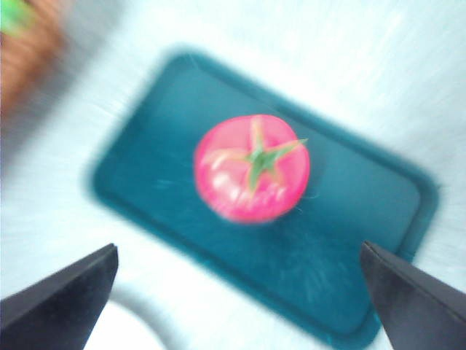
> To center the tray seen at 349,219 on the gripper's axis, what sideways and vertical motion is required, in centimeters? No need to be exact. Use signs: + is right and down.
9, 6
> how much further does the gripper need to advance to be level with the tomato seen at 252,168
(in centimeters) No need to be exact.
9
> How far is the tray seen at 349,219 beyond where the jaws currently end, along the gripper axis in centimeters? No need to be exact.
13
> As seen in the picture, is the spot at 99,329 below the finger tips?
yes
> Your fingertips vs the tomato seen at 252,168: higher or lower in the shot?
lower
